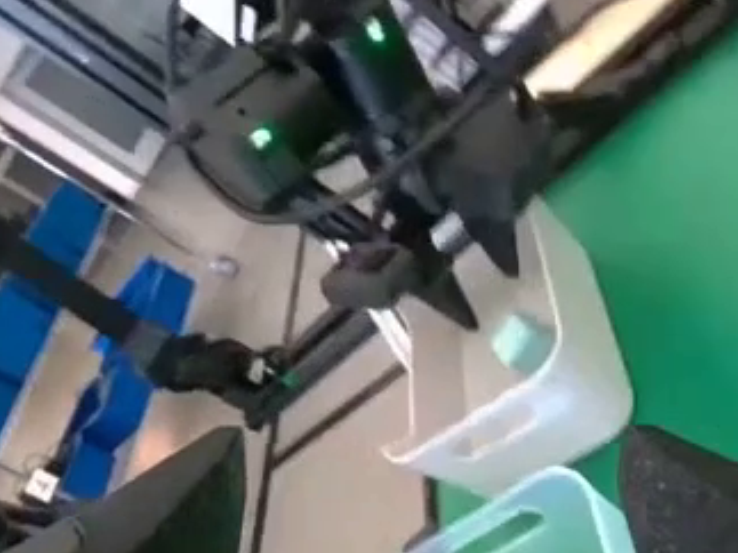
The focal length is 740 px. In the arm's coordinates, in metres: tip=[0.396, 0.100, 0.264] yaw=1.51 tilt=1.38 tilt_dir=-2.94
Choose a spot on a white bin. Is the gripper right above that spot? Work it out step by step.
White bin: at (503, 423)
Going straight down, the gripper lands: right of the picture
Gap right in the picture ~ -0.127 m
Gap up in the picture ~ 0.211 m
Picture right, in the arm's axes = (cos(yaw), sin(yaw)) = (cos(1.51), sin(1.51)) = (0.061, 0.998)
Picture up, in the arm's axes = (-sin(yaw), cos(yaw)) = (-0.998, 0.061)
Move = gap right * picture right + gap up * picture up = -0.127 * (0.061, 0.998) + 0.211 * (-0.998, 0.061) = (-0.218, -0.114) m
Target = tip + move = (0.396, 0.100) + (-0.218, -0.114) = (0.178, -0.014) m
Length of the move = sqrt((-0.218)**2 + (-0.114)**2) = 0.246 m
Lined up (within 0.02 m)? 0.246 >= 0.02, so no
